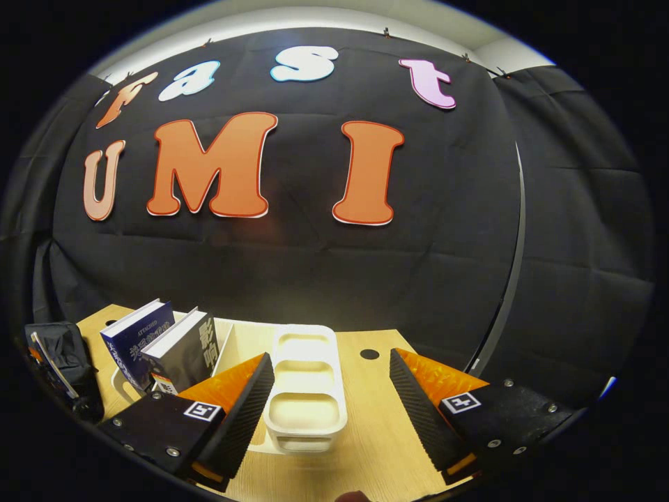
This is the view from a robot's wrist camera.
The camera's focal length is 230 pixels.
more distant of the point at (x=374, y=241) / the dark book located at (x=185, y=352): the point at (x=374, y=241)
